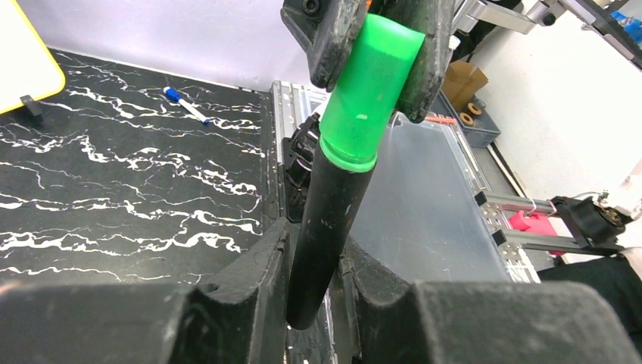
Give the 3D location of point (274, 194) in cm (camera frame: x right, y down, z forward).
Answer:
(-7.3, 1.7, 59.4)

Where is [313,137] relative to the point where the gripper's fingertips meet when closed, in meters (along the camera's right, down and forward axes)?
(-0.001, -0.093, 0.372)

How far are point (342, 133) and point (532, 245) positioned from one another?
860 millimetres

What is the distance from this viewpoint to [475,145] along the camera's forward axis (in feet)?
8.610

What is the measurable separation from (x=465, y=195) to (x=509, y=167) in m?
2.041

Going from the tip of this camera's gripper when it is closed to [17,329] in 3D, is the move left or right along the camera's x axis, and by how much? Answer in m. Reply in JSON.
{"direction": "left", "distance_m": 0.026}

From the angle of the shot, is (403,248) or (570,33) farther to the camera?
(570,33)

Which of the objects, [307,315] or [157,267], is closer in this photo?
[307,315]

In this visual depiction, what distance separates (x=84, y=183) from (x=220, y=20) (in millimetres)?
405

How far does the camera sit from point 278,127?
707mm

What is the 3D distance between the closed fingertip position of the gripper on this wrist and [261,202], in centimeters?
43.4

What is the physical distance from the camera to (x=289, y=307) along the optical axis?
0.402ft

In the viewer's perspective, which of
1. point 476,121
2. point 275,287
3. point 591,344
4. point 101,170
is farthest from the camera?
point 476,121

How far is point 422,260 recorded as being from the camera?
0.631 metres

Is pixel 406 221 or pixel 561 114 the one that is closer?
pixel 406 221

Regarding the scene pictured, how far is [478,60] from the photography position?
9.358 feet

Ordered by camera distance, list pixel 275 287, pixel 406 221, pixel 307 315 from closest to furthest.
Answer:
pixel 275 287
pixel 307 315
pixel 406 221

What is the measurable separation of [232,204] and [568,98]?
2.500m

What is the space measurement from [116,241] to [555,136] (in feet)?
8.654

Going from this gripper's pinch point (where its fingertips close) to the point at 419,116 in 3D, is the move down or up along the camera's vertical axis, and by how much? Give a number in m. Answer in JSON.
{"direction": "up", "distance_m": 0.034}

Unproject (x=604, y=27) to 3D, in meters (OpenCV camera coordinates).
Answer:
(0.490, -0.266, 0.548)

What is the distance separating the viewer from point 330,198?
0.089 m

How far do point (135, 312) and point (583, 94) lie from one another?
273.5cm

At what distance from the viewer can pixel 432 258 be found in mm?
642

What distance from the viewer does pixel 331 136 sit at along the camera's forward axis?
81mm

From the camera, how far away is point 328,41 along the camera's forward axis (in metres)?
0.071

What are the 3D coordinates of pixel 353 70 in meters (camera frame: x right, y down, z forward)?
(0.009, -0.026, 0.073)
